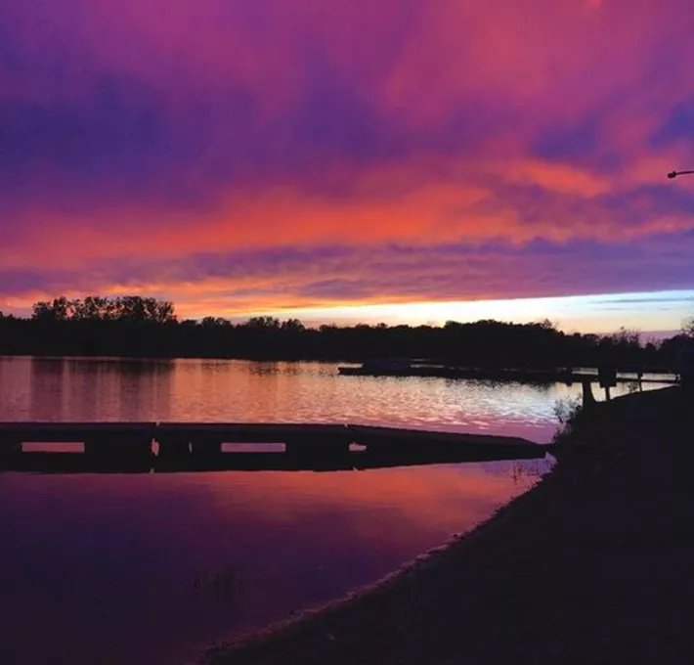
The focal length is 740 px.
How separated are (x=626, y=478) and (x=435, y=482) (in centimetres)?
637

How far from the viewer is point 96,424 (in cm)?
2548

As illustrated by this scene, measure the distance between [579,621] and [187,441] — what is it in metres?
19.4

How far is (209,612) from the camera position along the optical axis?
923 centimetres

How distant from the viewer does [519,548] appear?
1006 cm

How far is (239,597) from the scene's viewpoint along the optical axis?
987 cm

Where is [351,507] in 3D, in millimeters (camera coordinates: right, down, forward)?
(99, 3918, 16688)

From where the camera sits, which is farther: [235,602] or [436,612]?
[235,602]

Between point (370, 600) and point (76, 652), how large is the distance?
3297 millimetres

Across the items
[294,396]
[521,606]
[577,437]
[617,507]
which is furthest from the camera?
[294,396]

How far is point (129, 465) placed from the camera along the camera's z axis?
23.5 m

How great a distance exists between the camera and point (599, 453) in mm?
19109

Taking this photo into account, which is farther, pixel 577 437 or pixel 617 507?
pixel 577 437

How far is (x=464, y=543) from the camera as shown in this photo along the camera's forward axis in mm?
11602

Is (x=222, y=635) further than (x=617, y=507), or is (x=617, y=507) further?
(x=617, y=507)

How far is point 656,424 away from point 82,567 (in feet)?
58.5

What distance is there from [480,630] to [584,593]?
1513mm

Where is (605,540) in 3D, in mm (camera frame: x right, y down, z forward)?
(3438, 2762, 9883)

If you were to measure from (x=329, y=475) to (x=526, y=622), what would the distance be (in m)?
15.4

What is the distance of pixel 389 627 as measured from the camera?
7.35 m

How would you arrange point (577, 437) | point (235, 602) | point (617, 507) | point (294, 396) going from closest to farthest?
point (235, 602) → point (617, 507) → point (577, 437) → point (294, 396)

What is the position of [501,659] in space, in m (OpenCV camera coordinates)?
(1.25, 2.65, 6.02)

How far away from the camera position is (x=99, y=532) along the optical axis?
13.7 meters
